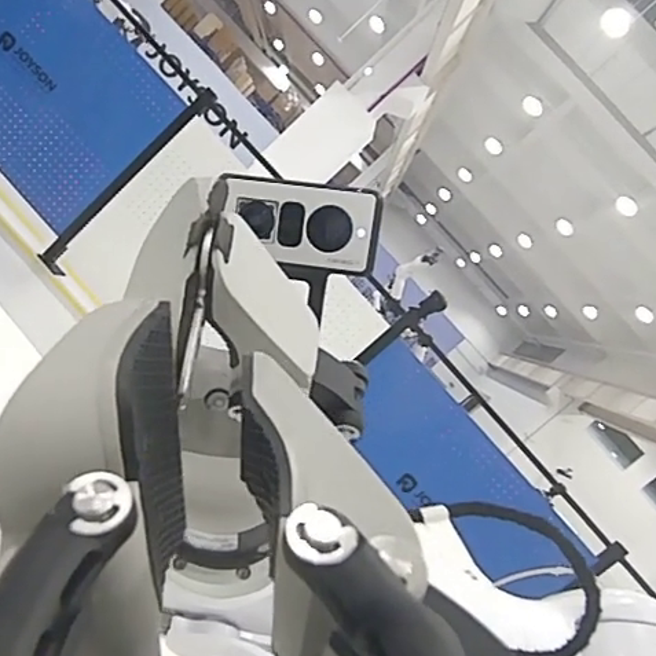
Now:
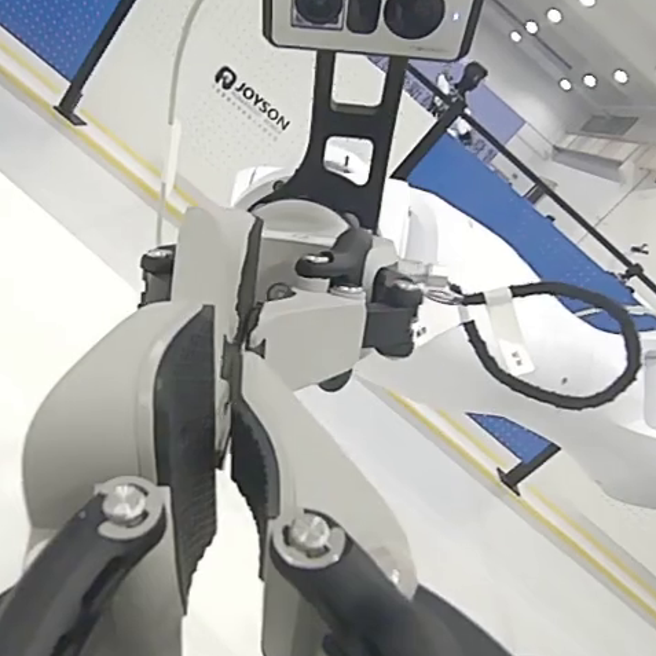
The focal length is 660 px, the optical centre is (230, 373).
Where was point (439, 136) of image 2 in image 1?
[392, 340]
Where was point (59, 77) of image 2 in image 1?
[49, 230]
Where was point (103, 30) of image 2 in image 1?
[97, 198]
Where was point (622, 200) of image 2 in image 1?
[548, 421]
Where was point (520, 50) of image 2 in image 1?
[463, 275]
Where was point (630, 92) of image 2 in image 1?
[558, 326]
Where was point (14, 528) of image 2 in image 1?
out of view
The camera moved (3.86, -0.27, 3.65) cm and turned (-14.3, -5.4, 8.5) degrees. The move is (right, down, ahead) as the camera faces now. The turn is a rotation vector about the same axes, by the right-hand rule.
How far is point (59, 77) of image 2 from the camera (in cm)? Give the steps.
In image 1: (49, 230)
Lens distortion: small
Without the rotation = (49, 230) rotated by (14.3, 5.4, -8.5) degrees = (69, 77)
Shift in x = 69 − 59 = 10 px
Pixels from centre = 69 − 230 = -161 px
Depth = (focal length × move right − pixels from centre × move ahead) / shift = (660 × 3.86 − (-161) × 3.65) / 10 = (2547.6 − (-587.65)) / 10 = 3135.25 / 10 = 313.5 cm
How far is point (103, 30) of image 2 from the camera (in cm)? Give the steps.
In image 1: (97, 198)
Lens distortion: small
Without the rotation = (97, 198) rotated by (14.3, 5.4, -8.5) degrees = (112, 30)
Shift in x = 112 − 103 = 9 px, too small to triangulate
Estimated depth ≈ 304.3 cm
